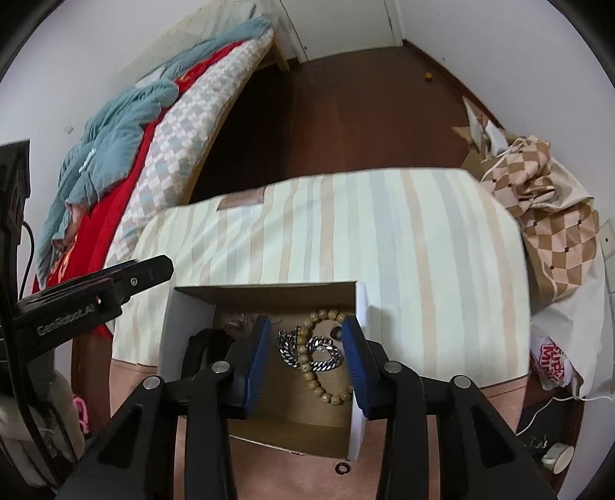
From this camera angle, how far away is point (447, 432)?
48 millimetres

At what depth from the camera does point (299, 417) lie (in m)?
0.189

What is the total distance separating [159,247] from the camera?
0.350 metres

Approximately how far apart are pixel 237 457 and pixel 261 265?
8.89 inches

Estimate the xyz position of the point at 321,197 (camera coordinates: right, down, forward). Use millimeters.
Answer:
(19, -75, 274)

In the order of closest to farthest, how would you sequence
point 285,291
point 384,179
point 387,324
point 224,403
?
point 224,403 < point 285,291 < point 387,324 < point 384,179

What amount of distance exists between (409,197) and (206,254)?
261mm

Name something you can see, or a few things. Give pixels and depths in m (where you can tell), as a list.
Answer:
- striped cushion (384, 239): 0.230 m
- silver chain bracelet (327, 355)
- checkered bag (554, 230)
- wooden bead bracelet (307, 357)
- small dark ring (341, 468)

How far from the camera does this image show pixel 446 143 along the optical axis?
0.781 metres

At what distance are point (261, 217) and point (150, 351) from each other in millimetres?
238

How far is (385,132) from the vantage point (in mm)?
900

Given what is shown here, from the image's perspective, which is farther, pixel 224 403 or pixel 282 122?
pixel 282 122

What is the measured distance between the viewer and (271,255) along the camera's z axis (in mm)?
267

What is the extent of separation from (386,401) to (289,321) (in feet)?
0.569

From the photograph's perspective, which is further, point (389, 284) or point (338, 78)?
point (338, 78)

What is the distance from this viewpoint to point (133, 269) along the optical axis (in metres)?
0.118

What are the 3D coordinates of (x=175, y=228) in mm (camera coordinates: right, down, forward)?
(-219, -55, 353)

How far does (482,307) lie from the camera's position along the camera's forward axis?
0.171m
